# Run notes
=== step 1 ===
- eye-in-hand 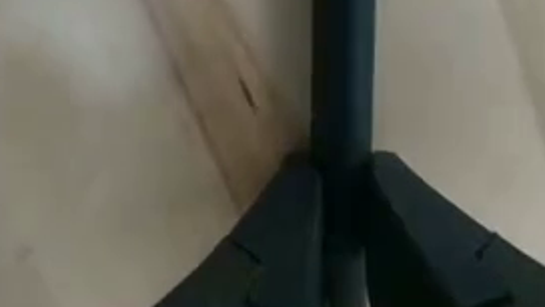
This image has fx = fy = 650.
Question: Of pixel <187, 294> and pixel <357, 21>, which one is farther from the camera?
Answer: pixel <357, 21>

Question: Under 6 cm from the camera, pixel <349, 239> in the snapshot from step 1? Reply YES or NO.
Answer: NO

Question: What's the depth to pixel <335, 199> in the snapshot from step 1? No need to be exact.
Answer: 10 cm

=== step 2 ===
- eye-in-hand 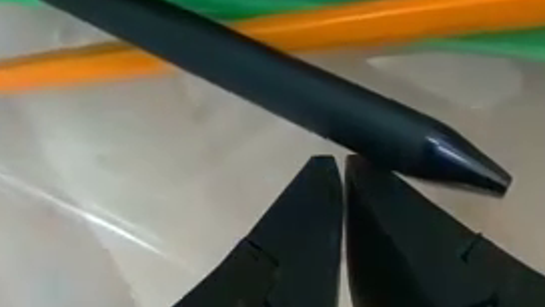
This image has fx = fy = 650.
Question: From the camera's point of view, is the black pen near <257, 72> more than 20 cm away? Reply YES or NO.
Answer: NO

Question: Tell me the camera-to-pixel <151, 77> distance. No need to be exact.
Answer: 15 cm

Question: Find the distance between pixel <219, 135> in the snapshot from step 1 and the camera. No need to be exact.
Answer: 10 cm

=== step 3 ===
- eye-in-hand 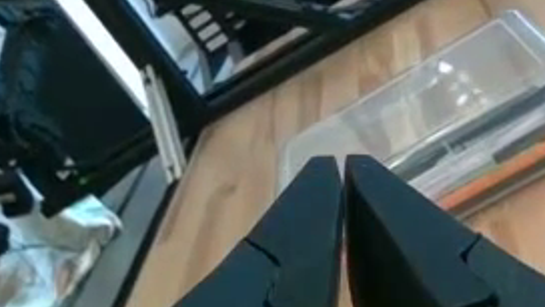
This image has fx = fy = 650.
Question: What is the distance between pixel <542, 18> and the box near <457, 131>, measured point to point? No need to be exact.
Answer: 19 cm

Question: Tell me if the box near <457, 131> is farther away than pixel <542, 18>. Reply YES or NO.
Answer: NO

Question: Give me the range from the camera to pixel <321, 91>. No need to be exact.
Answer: 68 cm

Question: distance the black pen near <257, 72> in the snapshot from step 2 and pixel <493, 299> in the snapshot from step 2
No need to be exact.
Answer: 6 cm

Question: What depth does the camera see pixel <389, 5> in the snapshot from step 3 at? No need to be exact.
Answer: 72 cm

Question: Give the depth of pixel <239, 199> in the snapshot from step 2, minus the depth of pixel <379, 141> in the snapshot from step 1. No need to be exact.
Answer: 4 cm

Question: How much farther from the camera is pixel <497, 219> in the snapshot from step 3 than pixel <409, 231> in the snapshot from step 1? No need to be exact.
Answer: 29 cm

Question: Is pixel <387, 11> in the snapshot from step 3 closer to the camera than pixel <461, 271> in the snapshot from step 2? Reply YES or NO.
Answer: NO

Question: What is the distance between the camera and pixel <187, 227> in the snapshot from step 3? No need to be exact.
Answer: 62 cm

